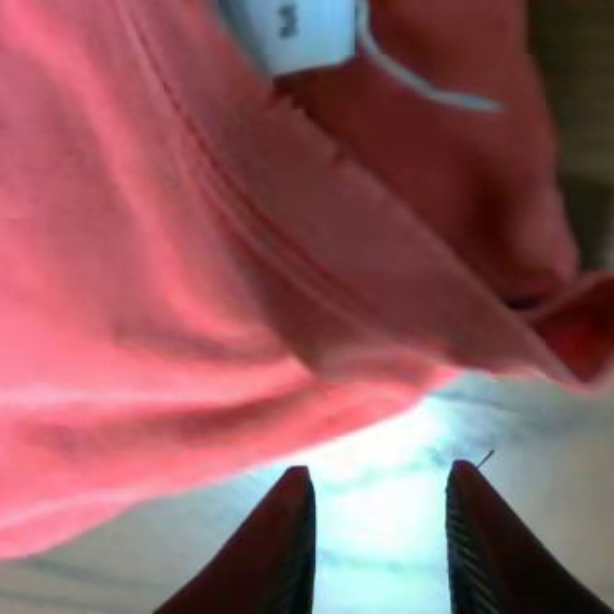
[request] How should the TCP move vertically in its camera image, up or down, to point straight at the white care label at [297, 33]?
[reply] up
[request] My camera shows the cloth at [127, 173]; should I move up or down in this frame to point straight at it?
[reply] up
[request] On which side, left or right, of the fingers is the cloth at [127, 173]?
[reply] left
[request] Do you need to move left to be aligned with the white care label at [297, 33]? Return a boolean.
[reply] true
